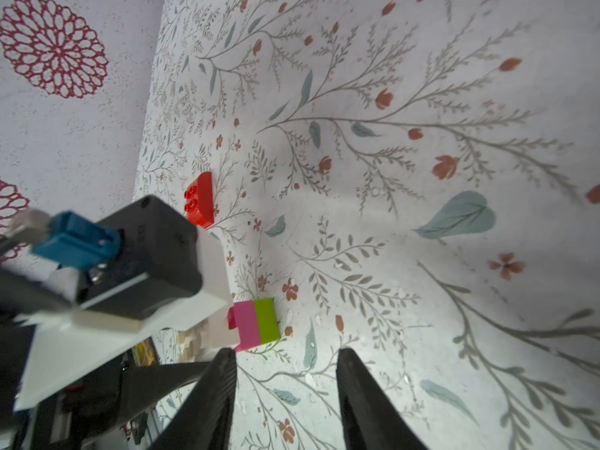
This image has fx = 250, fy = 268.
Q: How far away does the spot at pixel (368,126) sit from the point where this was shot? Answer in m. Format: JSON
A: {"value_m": 0.165}
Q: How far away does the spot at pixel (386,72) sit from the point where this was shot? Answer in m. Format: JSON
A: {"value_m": 0.159}
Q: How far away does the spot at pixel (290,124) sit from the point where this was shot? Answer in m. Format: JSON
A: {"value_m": 0.216}
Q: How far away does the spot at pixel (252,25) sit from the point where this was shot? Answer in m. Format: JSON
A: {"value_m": 0.273}
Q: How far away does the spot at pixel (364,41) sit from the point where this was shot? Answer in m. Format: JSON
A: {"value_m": 0.172}
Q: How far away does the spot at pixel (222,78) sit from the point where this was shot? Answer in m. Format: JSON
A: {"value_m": 0.313}
